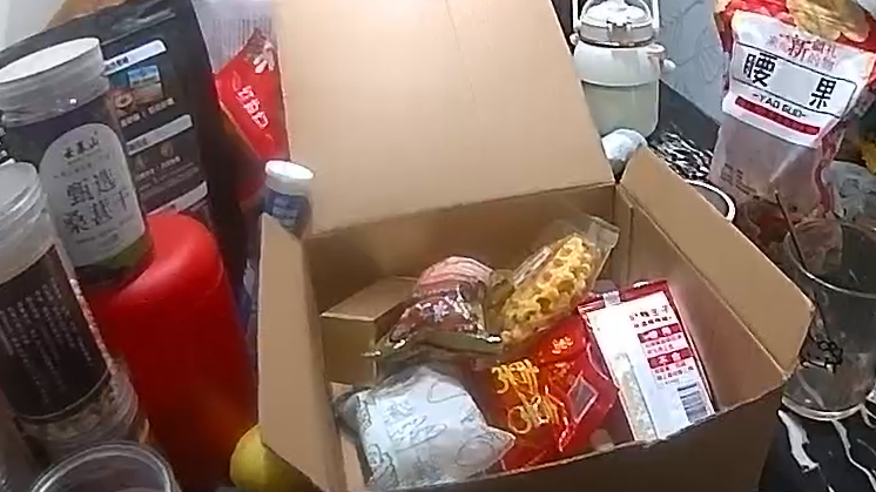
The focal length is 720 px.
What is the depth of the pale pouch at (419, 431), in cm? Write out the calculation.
Actual span ≈ 7.2 cm
Endpoints: (359, 457), (478, 407)
Span in pixels = sqrt((478 - 359)^2 + (457 - 407)^2) = 129 px
Distance = focal length * actual span / span in pixels = 720 * 7.2 / 129 = 40.2 cm
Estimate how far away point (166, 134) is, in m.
0.43
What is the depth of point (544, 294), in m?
0.45
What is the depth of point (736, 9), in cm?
53.3
